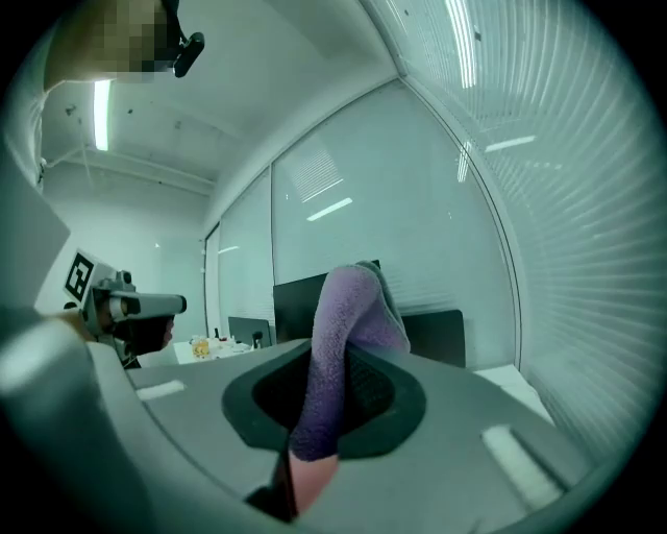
[request] Find the depth of pixel column 350, row 180.
[reply] 803 mm
[request] Roughly how far is pixel column 232, row 175 from pixel column 347, row 305 in the actual scene?
[reply] 2564 mm
[request] Compute the depth of pixel column 232, row 175 in camera coordinates.
[reply] 1852 mm
[request] Would pixel column 192, row 289 be farther from the viewpoint than pixel column 426, row 317? Write 1 for yes and 0 for no.
[reply] 1
[request] 100 mm — is pixel column 260, row 359 closer than that to the camera? Write 1 for yes and 0 for no.
[reply] 1
[request] need distance pixel column 260, row 359 to pixel column 350, row 180
[reply] 899 mm
